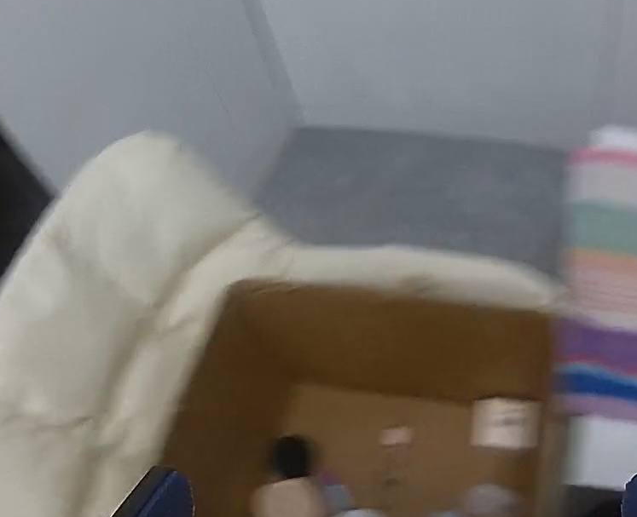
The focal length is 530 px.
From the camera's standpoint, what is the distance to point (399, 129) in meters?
1.495

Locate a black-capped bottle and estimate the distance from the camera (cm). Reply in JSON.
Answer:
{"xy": [291, 491], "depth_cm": 53.2}

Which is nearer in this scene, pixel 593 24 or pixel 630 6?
pixel 630 6

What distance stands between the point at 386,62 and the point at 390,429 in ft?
3.421

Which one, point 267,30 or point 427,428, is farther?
point 267,30

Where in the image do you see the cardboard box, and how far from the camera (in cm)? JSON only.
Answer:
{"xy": [385, 337], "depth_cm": 48.5}

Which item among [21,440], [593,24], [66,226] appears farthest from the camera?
[593,24]

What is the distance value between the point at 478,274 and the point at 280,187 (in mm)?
1015

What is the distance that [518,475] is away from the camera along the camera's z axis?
488 mm

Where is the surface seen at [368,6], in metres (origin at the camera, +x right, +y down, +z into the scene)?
(0.101, -0.628, 1.192)

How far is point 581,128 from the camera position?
1199 mm

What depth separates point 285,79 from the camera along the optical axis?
149.5 cm

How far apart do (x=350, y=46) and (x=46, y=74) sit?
798 mm

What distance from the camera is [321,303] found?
46.6 centimetres

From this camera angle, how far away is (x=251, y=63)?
1.336m

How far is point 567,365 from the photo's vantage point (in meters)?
0.506

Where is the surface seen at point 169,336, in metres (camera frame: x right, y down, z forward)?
(-0.178, 0.088, 0.597)

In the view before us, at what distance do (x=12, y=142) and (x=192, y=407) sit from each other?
632 millimetres

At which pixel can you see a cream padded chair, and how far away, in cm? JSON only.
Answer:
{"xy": [86, 303], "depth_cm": 51.7}

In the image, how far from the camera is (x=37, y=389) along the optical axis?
46.3cm
